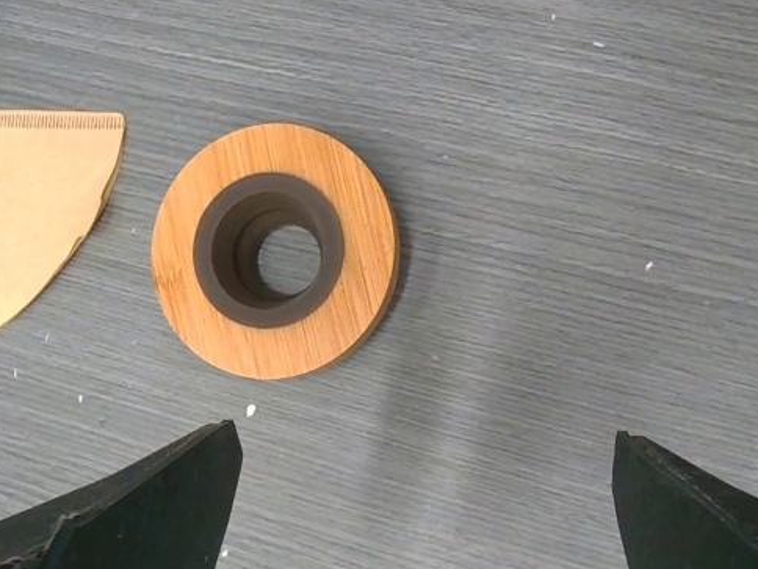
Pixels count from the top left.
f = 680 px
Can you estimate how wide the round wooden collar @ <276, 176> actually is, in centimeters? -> Probably around 10.0 centimeters.
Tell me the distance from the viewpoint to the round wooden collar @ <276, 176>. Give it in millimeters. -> 261 millimeters from the camera.
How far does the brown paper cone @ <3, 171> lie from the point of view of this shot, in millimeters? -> Somewhere near 305 millimeters.
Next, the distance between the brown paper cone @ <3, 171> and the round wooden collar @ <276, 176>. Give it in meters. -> Roughly 0.143 meters.
